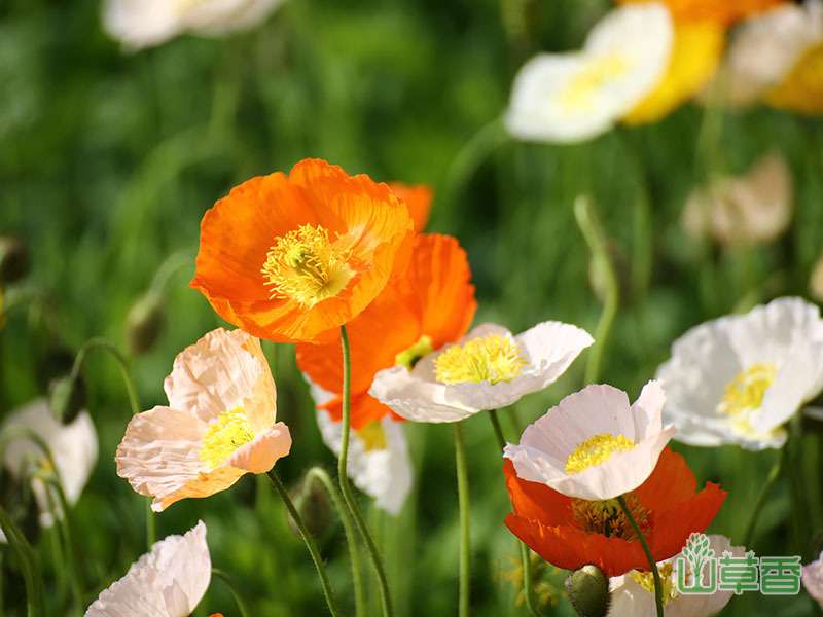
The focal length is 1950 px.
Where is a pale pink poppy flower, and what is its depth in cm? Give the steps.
Pixel: (206, 423)
Edge pixels: (146, 495), (263, 357)
Span in the image = sqrt((263 - 146)**2 + (495 - 357)**2) = 181 px
True span ~ 6.3 cm
Distance = focal length * true span / span in the image = 1950 * 6.3 / 181 = 67.9 cm
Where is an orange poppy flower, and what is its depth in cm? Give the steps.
Pixel: (608, 521)
Edge pixels: (509, 528), (721, 505)
Span in the image = sqrt((721 - 509)**2 + (528 - 505)**2) = 213 px
True span ~ 7.1 cm
Distance = focal length * true span / span in the image = 1950 * 7.1 / 213 = 65.0 cm
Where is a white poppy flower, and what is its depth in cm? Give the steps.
Pixel: (480, 371)
Edge pixels: (376, 398), (589, 338)
Span in the image = sqrt((589 - 376)**2 + (398 - 338)**2) = 221 px
True span ~ 7.9 cm
Distance = focal length * true span / span in the image = 1950 * 7.9 / 221 = 69.7 cm
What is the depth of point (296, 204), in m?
0.713
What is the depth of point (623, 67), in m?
1.031
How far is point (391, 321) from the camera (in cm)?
72.2
